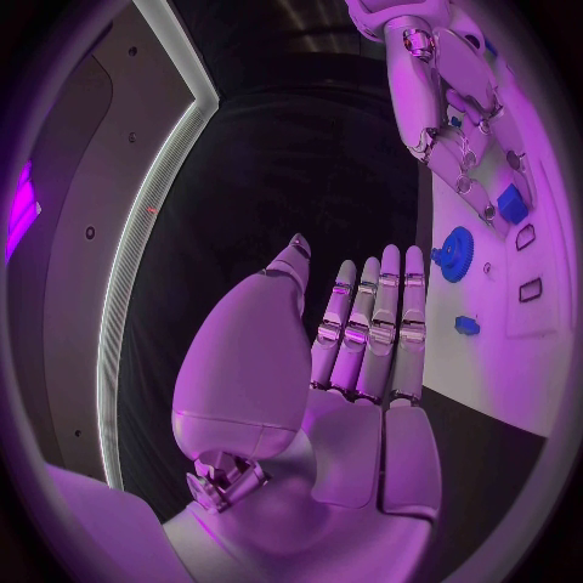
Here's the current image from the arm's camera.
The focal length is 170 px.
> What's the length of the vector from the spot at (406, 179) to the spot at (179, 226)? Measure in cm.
121.0 centimeters.
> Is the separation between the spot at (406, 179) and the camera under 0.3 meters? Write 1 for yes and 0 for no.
0
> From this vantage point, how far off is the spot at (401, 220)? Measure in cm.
53.8 centimeters.
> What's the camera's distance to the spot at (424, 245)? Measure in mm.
259 millimeters.
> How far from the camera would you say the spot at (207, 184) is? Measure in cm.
82.3 centimeters.
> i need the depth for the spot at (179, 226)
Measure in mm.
809 millimeters.
